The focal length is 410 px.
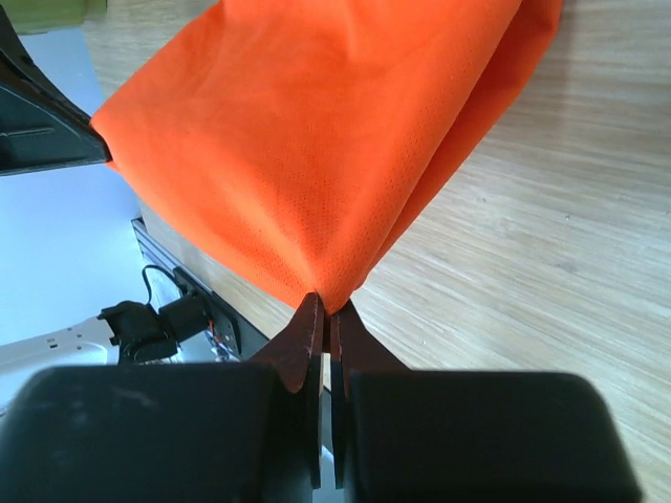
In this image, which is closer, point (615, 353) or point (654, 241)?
point (654, 241)

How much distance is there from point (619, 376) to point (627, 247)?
6.7cm

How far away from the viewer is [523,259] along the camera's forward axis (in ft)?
0.673

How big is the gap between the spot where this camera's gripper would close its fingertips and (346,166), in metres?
0.054

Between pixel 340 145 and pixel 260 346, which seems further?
pixel 260 346

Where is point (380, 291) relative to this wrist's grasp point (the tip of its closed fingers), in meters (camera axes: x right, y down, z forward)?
(0.035, 0.012, 0.155)

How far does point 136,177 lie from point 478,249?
0.627ft

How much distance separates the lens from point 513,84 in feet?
0.547

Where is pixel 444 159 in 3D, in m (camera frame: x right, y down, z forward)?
(0.043, -0.037, 0.164)

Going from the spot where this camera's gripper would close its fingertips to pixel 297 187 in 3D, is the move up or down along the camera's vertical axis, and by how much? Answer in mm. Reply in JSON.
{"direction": "up", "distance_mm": 43}

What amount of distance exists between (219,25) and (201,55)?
0.027 meters

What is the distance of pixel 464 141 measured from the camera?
0.169 m

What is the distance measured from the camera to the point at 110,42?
52.5 cm

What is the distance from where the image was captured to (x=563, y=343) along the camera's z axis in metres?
0.207

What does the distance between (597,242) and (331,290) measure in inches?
4.85

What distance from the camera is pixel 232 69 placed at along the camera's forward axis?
0.735 ft

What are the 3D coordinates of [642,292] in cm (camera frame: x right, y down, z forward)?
(12.8, 1.8, 17.0)

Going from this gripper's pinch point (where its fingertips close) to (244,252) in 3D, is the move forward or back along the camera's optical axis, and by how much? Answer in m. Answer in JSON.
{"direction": "forward", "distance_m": 0.020}

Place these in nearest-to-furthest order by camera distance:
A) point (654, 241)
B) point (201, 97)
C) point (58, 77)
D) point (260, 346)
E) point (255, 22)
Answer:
point (654, 241) < point (201, 97) < point (255, 22) < point (260, 346) < point (58, 77)

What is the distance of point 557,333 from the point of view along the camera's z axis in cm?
20.7

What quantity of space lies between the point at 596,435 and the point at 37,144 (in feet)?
1.008

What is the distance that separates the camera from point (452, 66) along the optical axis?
0.472 ft

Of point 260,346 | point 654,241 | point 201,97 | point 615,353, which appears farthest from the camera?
point 260,346

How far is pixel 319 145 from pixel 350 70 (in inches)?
1.91

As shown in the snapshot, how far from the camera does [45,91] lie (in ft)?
0.802

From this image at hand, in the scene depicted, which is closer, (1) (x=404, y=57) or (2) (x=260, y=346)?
(1) (x=404, y=57)

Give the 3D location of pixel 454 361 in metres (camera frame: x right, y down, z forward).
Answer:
(0.078, 0.074, 0.274)
